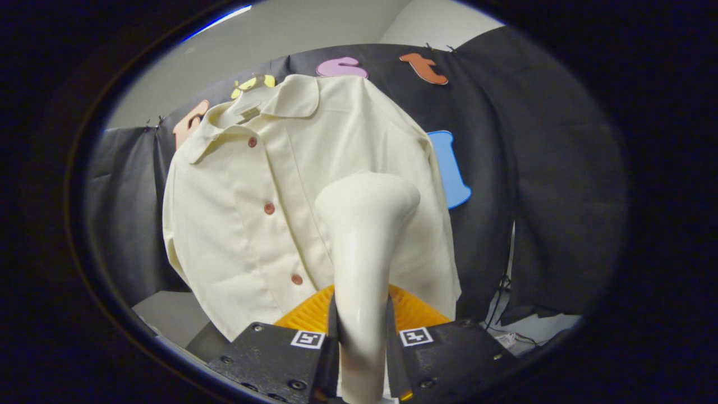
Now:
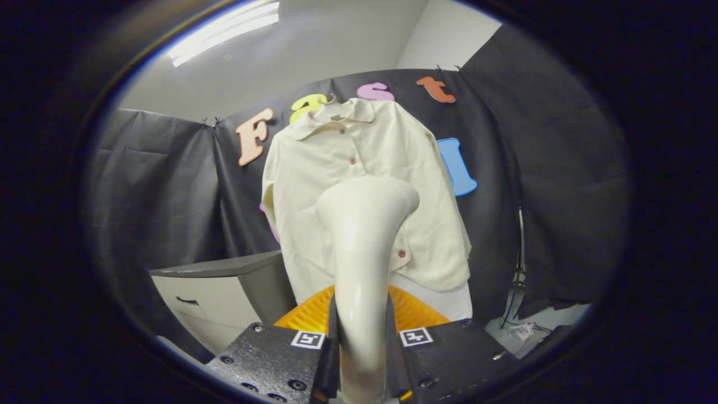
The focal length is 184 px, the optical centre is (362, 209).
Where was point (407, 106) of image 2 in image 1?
[384, 86]
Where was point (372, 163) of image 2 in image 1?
[305, 211]
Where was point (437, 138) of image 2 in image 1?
[426, 130]
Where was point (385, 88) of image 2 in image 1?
[355, 64]
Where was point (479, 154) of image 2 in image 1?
[476, 153]
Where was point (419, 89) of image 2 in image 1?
[402, 66]
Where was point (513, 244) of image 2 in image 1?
[503, 260]
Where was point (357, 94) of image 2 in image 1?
[316, 72]
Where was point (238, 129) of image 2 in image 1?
[174, 128]
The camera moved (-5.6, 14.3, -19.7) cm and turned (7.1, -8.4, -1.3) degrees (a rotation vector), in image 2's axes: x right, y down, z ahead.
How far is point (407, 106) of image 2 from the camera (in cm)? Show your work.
In image 1: (384, 86)
Lens distortion: too large to triangulate
Depth by eye ≈ 76.6 cm
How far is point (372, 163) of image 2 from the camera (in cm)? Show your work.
In image 1: (305, 211)
Lens distortion: too large to triangulate
Depth by eye ≈ 39.6 cm
